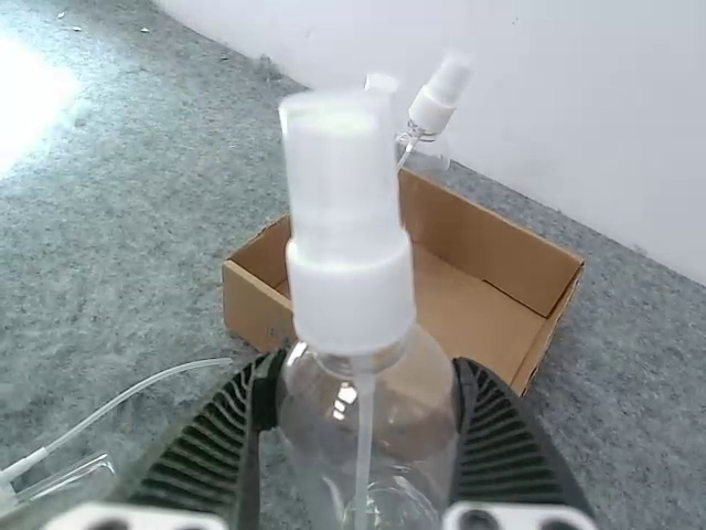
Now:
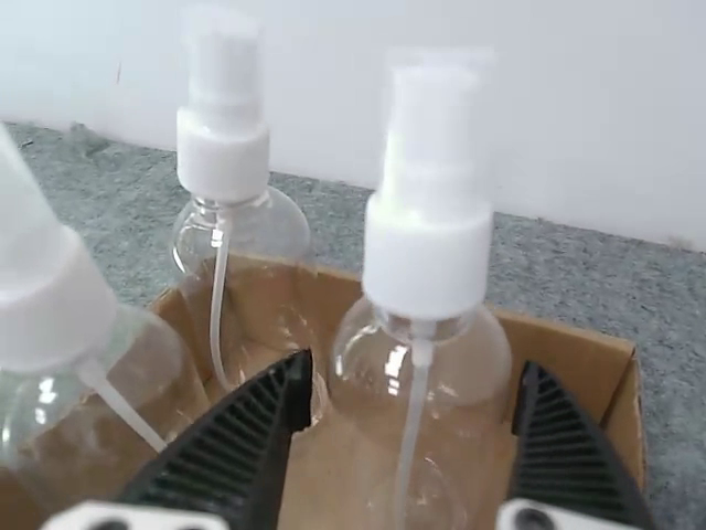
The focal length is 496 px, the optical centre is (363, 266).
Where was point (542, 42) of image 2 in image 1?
[594, 99]
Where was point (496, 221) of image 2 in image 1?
[531, 204]
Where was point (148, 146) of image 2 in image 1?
[306, 86]
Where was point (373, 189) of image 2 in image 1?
[455, 161]
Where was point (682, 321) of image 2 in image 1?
[622, 288]
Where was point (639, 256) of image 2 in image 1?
[612, 250]
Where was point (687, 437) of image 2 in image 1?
[599, 336]
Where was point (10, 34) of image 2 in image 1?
out of view
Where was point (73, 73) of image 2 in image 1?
[274, 20]
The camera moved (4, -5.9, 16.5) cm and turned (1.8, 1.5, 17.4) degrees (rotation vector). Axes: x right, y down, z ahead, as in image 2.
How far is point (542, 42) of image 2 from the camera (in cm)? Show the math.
In image 1: (594, 99)
Lens distortion: small
With the camera's turn undone = (594, 99) rotated by (-1.8, -1.5, -17.4) degrees = (519, 60)
Shift in x = 519 − 542 = -23 px
Pixels from centre = 519 − 363 = 156 px
Depth = (focal length × move right − pixels from centre × move ahead) / shift = (496 × 4 − 156 × 16.5) / (-23) = (1984 − 2574) / (-23) = -590 / (-23) = 25.7 cm
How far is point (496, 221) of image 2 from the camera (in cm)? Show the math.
In image 1: (531, 204)
Lens distortion: small
With the camera's turn undone = (531, 204) rotated by (-1.8, -1.5, -17.4) degrees = (493, 175)
Shift in y = 175 − 221 = -46 px
Pixels from centre = 175 − 266 = -91 px
Depth = (focal length × move down − pixels from centre × move ahead) / shift = (496 × (-5.9) − (-91) × 16.5) / (-46) = (-2926.4 − (-1501.5)) / (-46) = -1424.9 / (-46) = 31.0 cm
